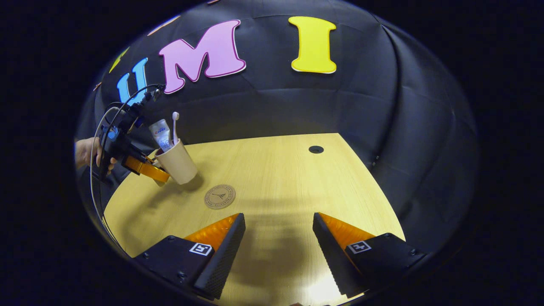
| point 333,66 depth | 34.6 centimetres |
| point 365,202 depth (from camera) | 24.9 centimetres |
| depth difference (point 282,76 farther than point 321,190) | 8.5 centimetres |
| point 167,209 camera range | 27.5 centimetres |
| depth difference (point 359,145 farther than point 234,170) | 15.1 centimetres |
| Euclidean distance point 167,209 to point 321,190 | 42.9 centimetres |
